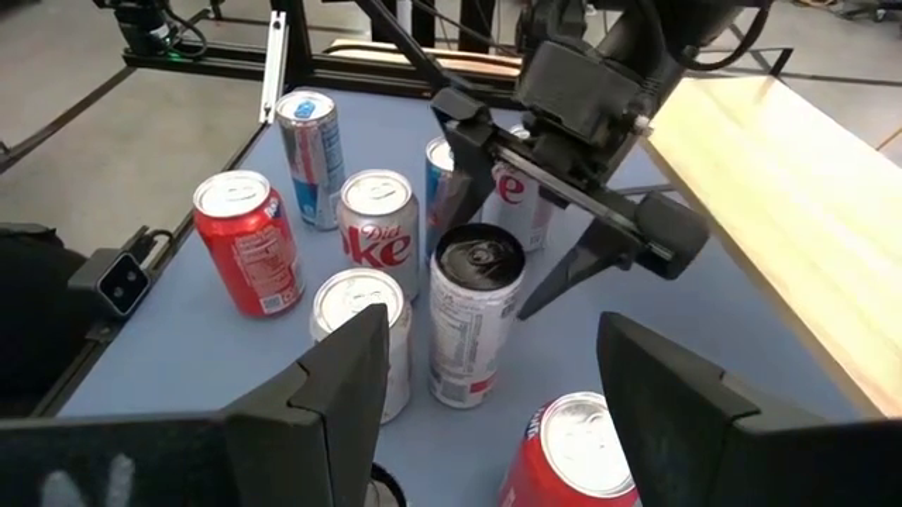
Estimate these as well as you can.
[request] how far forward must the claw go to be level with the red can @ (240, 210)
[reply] around 0.230 metres
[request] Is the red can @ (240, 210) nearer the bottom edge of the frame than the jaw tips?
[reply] no
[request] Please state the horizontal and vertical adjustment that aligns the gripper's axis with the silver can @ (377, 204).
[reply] left by 0.073 metres; down by 0.030 metres
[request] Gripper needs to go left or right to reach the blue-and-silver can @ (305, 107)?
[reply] left
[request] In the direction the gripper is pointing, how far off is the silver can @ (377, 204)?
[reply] around 0.245 metres
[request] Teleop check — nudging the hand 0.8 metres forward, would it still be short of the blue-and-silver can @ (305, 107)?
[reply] no
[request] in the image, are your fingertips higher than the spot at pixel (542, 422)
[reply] yes
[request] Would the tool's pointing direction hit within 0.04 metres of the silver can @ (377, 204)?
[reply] no
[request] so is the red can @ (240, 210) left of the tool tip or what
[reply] yes
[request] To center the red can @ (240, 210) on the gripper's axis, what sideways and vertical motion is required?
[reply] left by 0.172 metres; down by 0.031 metres
